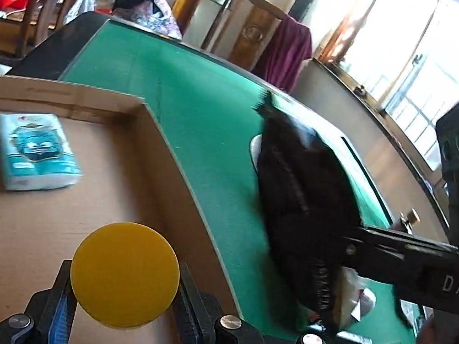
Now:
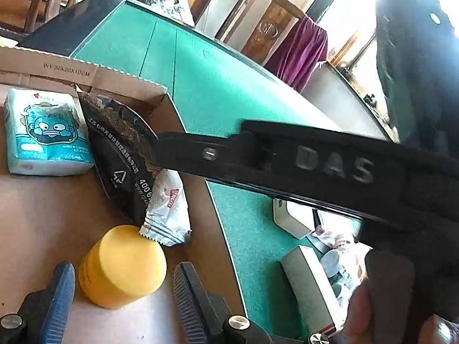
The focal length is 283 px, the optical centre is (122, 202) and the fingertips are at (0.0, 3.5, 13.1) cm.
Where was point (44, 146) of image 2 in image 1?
[35, 163]
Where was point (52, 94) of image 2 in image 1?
[38, 115]
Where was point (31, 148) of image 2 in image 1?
[23, 166]
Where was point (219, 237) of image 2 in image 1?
[205, 236]
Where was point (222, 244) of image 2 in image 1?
[208, 242]
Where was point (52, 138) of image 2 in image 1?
[41, 155]
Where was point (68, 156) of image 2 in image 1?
[58, 170]
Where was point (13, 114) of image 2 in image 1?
[3, 136]
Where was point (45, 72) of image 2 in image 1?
[29, 96]
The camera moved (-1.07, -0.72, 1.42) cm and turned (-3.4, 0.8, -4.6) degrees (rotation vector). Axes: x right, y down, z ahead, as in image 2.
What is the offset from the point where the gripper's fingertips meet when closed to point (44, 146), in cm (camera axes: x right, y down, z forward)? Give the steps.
Match in image 1: (35, 163)
Lens distortion: small
Without the rotation = (35, 163) rotated by (3.4, -0.8, 4.6) degrees = (34, 138)
Parallax in x = 34 - 44 = -10 px
Pixels from centre = 34 - 122 = -88 px
Depth = (focal length * move right - pixels from centre * move ahead) / parallax = (283 * (-1.07) - (-88) * 1.42) / (-10) = (-302.81 - (-124.96)) / (-10) = -177.85 / (-10) = 17.8 cm
Right of the camera ≈ -5.1 cm
Down from the camera ≈ -3.7 cm
From the fingertips = (right, down, depth) - fingertips = (-5.1, -3.7, 17.8) - (0.0, 3.5, 13.1) = (-5.1, -7.2, 4.7) cm
Between the fingers? no
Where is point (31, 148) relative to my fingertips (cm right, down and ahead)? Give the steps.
Match in image 1: (23, 166)
Lens distortion: small
Without the rotation = (23, 166) rotated by (3.4, -0.8, 4.6) degrees = (21, 140)
Parallax in x = 21 - 31 = -10 px
Pixels from centre = 21 - 122 = -101 px
Depth = (focal length * move right - pixels from centre * move ahead) / parallax = (283 * (-1.07) - (-101) * 1.42) / (-10) = (-302.81 - (-143.42)) / (-10) = -159.39 / (-10) = 15.9 cm
Right of the camera ≈ -5.4 cm
Down from the camera ≈ -3.2 cm
From the fingertips = (right, down, depth) - fingertips = (-5.4, -3.2, 15.9) - (0.0, 3.5, 13.1) = (-5.4, -6.7, 2.8) cm
Between the fingers? no
